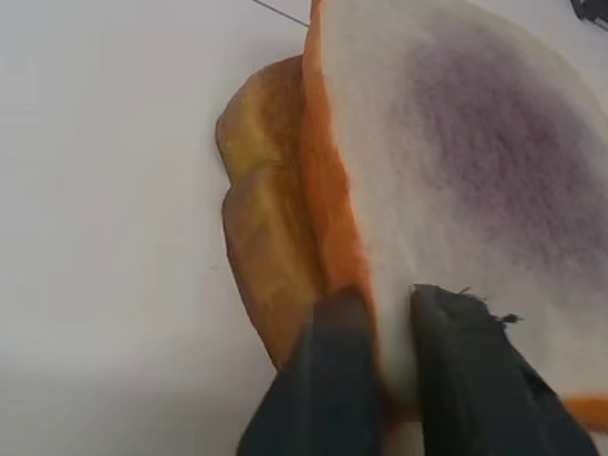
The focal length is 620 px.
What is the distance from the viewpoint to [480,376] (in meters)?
0.070

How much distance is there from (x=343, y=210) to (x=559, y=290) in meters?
0.049

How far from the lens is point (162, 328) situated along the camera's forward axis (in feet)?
0.419

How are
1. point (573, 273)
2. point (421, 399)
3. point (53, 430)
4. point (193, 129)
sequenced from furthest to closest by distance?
1. point (193, 129)
2. point (573, 273)
3. point (53, 430)
4. point (421, 399)

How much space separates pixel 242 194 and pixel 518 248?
6.0 centimetres

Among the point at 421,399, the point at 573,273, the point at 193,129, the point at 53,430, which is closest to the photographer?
the point at 421,399

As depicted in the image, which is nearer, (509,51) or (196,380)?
(196,380)

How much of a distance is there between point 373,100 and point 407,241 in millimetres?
38

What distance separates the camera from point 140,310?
0.420 ft

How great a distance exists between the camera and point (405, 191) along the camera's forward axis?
0.120 metres

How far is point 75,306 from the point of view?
0.123 m

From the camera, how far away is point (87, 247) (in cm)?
13.2

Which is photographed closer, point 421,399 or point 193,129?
point 421,399

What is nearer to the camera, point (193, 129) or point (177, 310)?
point (177, 310)

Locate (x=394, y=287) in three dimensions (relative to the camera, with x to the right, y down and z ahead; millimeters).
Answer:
(15, 10, 102)

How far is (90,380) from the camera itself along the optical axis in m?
0.115

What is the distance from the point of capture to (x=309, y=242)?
122 mm

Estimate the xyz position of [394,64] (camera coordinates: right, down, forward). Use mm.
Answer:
(22, -39, 146)

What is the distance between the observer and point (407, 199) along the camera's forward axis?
4.67 inches

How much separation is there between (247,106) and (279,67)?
1.6 centimetres

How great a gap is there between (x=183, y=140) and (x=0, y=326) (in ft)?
0.224

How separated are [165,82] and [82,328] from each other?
0.079m

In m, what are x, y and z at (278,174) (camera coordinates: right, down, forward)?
(-0.005, -0.011, 0.131)
